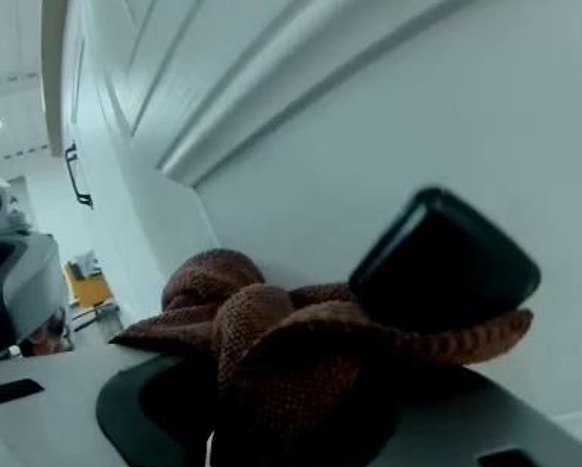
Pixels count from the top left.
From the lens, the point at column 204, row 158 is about 84mm away.
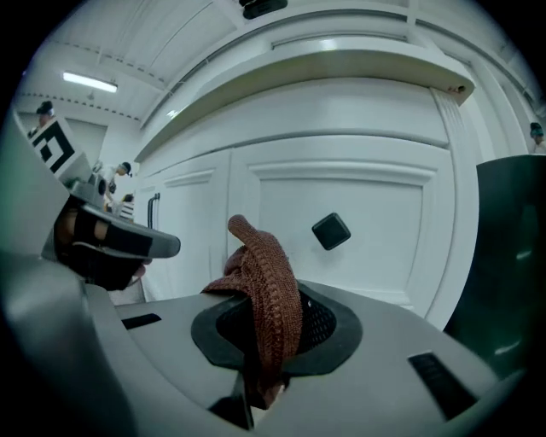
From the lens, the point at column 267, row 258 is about 77mm away.
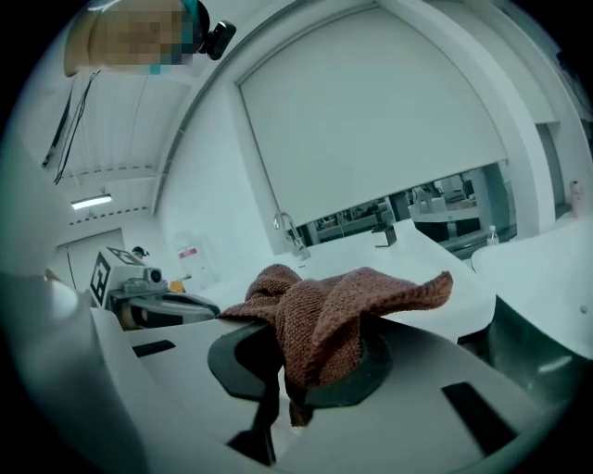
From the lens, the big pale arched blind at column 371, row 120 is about 585mm away.
